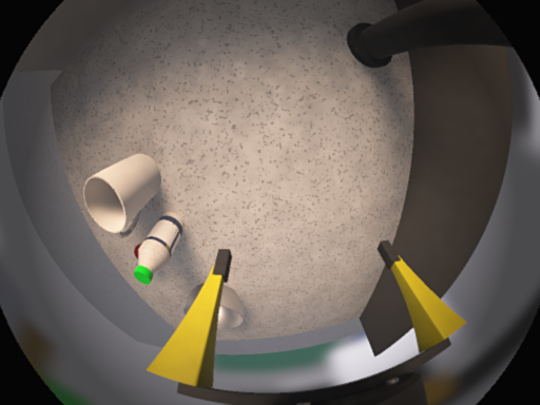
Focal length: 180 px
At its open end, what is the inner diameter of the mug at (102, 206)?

0.087 meters

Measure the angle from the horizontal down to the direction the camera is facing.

62°

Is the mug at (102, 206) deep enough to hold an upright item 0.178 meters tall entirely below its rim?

No

